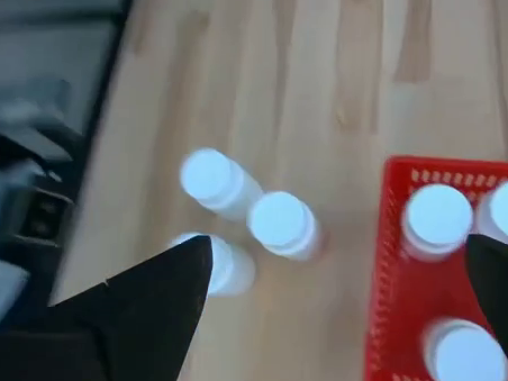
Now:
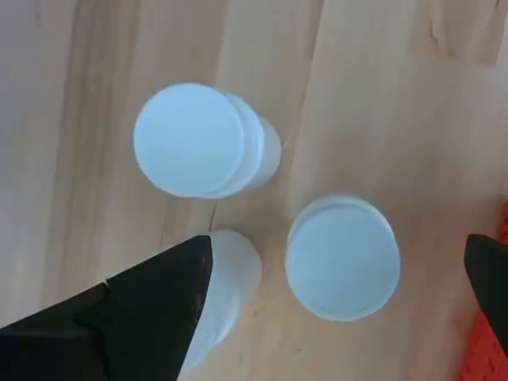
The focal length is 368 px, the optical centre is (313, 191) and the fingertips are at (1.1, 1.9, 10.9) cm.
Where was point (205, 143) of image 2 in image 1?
[213, 174]
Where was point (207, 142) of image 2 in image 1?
[214, 173]
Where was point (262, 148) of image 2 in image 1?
[242, 181]
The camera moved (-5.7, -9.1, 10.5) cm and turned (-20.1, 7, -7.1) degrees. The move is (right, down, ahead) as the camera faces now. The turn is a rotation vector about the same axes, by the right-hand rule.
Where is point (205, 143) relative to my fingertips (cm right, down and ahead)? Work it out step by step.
Match in image 1: (213, 174)
Lens distortion: small
With the camera's turn undone = (213, 174) rotated by (20.1, -7, 7.1) degrees = (163, 15)
Shift in y = 15 - 143 = -128 px
Pixels from centre = 15 - 191 = -176 px
Depth = (focal length * move down - pixels from centre * move ahead) / shift = (368 * (-9.1) - (-176) * 10.5) / (-128) = (-3348.8 - (-1848)) / (-128) = -1500.8 / (-128) = 11.7 cm
Right of the camera = (x - centre x) * depth / focal length = (205 - 313) * 11.7 / 368 = -3.4 cm
Down from the camera = (y - centre y) * depth / focal length = (143 - 191) * 11.7 / 368 = -1.5 cm
From the fingertips = (right, down, depth) - fingertips = (-3.4, -1.5, 11.7) - (1.1, 1.9, 10.9) = (-4.5, -3.4, 0.8) cm
Would closing now pinch that exact spot? no
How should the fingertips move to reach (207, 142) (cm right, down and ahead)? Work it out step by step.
Match in image 1: (214, 173)
Lens distortion: small
With the camera's turn undone = (214, 173) rotated by (20.1, -7, 7.1) degrees = (164, 14)
Shift in y = 14 - 142 = -128 px
Pixels from centre = 14 - 191 = -177 px
Depth = (focal length * move down - pixels from centre * move ahead) / shift = (368 * (-9.1) - (-177) * 10.5) / (-128) = (-3348.8 - (-1858.5)) / (-128) = -1490.3 / (-128) = 11.6 cm
Right of the camera = (x - centre x) * depth / focal length = (207 - 313) * 11.6 / 368 = -3.3 cm
Down from the camera = (y - centre y) * depth / focal length = (142 - 191) * 11.6 / 368 = -1.5 cm
From the fingertips = (right, down, depth) - fingertips = (-3.3, -1.5, 11.6) - (1.1, 1.9, 10.9) = (-4.4, -3.4, 0.7) cm
Would closing now pinch that exact spot? no
